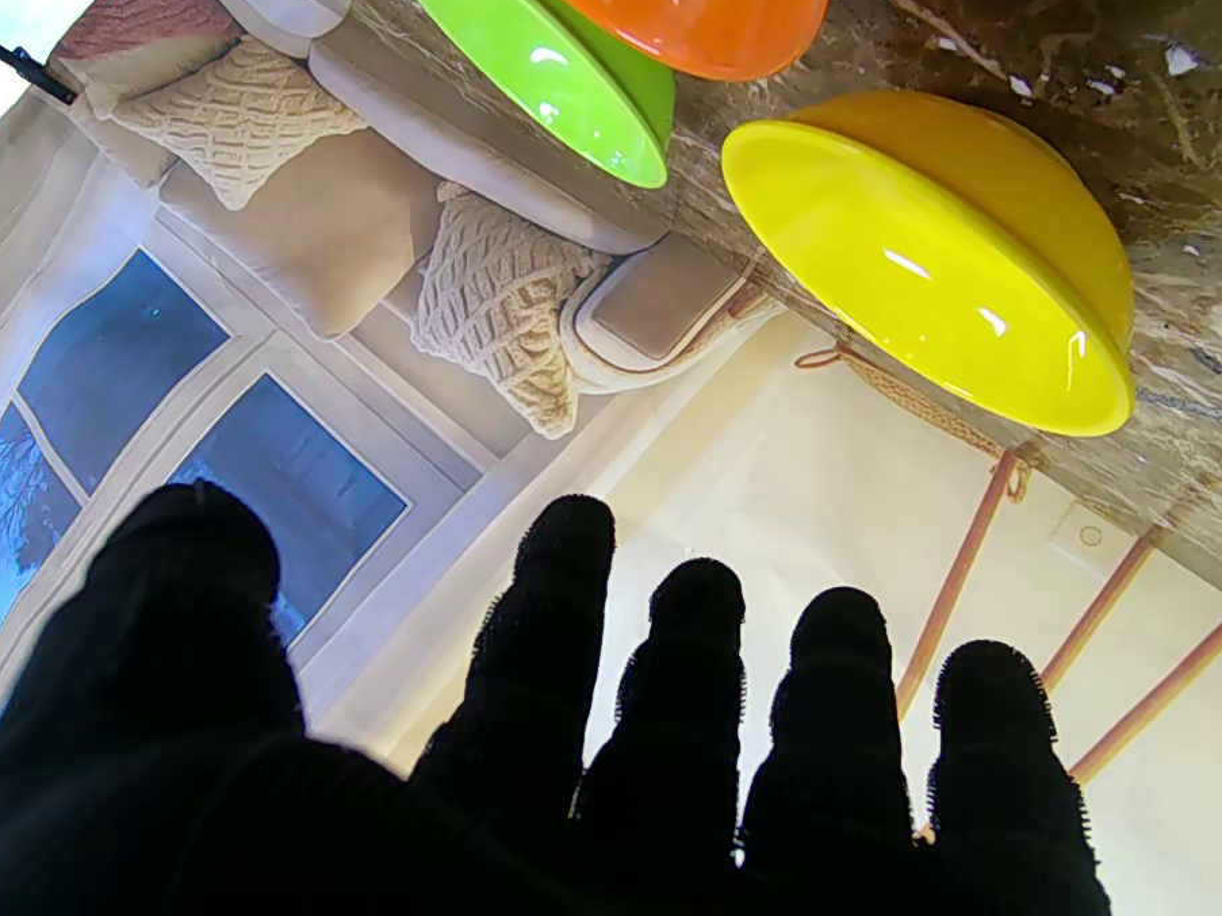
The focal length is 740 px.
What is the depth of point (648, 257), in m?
0.634
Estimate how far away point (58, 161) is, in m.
0.859
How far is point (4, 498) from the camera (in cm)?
72.0
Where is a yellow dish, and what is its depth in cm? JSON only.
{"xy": [1011, 311], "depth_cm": 25.4}
